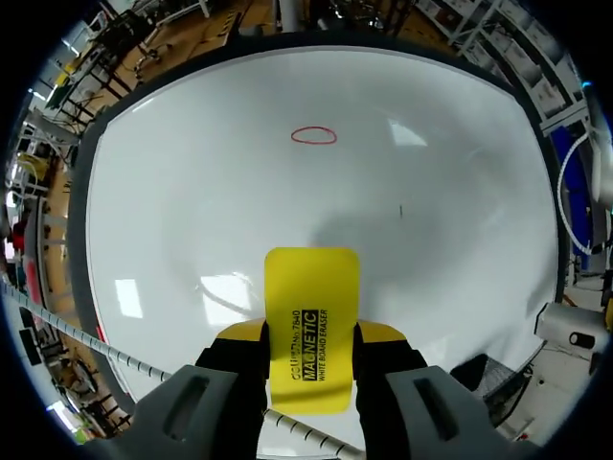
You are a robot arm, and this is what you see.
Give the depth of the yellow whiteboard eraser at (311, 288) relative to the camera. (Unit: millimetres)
91 mm.
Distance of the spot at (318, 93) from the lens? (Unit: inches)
7.1 in.
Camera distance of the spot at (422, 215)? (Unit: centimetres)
17.2 cm.
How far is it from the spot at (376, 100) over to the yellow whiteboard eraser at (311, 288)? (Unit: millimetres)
208 mm.
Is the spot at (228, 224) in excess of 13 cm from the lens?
Yes.
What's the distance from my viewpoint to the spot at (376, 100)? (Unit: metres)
0.179 m.
